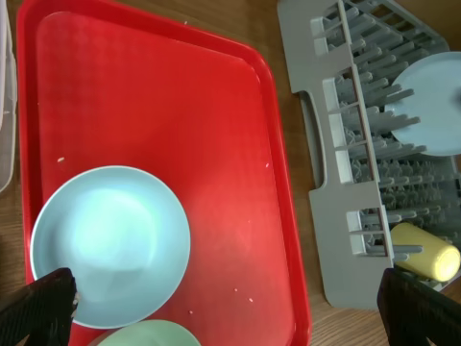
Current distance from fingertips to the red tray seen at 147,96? 26.9 centimetres
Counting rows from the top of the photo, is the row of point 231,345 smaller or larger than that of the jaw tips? larger
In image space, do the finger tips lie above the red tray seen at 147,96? no
